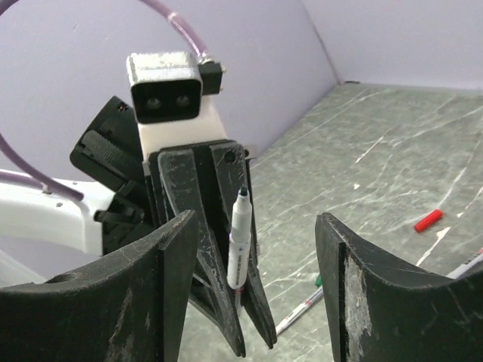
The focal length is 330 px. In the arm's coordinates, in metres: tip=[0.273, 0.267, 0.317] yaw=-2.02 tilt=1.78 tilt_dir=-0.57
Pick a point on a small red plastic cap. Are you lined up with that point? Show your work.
Small red plastic cap: at (434, 216)
Spot straight below the gripper: below the picture
Offset right in the picture ≈ 0.103 m
Offset up in the picture ≈ 0.228 m
Picture right, in the arm's axes = (cos(yaw), sin(yaw)) = (cos(-2.02), sin(-2.02)) = (-0.434, -0.901)
Picture up, in the arm's axes = (-sin(yaw), cos(yaw)) = (0.901, -0.434)
Move = offset right * picture right + offset up * picture up = 0.103 * (-0.434, -0.901) + 0.228 * (0.901, -0.434) = (0.161, -0.192) m
Target = tip + move = (0.273, 0.267) + (0.161, -0.192) = (0.434, 0.075) m
Length of the move = sqrt(0.161^2 + (-0.192)^2) = 0.251 m
Lined up (within 0.02 m)? 0.251 >= 0.02, so no
